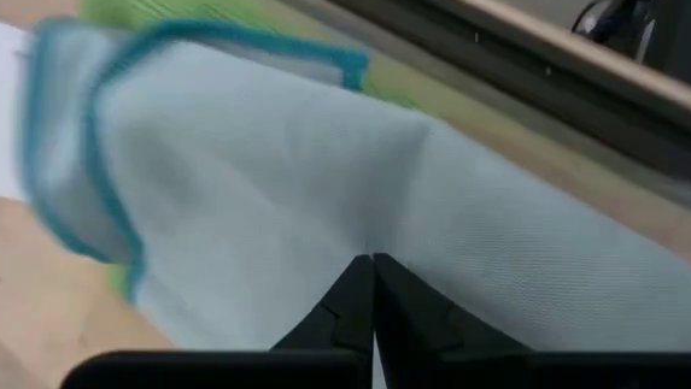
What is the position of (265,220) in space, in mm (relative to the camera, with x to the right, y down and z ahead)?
(-28, 9, 137)

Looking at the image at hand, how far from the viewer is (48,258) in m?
0.25

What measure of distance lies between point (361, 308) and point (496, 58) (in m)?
0.13

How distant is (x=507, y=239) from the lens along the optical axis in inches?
4.51

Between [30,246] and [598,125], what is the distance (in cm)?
33.5

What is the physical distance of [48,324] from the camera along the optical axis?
9.92 inches

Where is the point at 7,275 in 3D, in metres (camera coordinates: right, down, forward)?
(-0.240, 0.057, 0.264)

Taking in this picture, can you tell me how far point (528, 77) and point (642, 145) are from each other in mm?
48

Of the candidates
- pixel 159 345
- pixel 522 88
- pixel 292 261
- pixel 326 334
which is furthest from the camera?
pixel 159 345

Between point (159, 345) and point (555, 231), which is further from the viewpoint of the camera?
point (159, 345)

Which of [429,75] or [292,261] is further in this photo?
[429,75]

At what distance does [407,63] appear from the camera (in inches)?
7.02

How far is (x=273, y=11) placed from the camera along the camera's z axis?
19.8 centimetres

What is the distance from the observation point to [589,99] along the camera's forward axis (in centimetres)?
15.2

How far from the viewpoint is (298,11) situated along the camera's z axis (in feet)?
0.64

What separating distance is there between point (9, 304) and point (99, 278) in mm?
91

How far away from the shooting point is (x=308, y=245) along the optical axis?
133 millimetres

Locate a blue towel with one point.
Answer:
(305, 176)
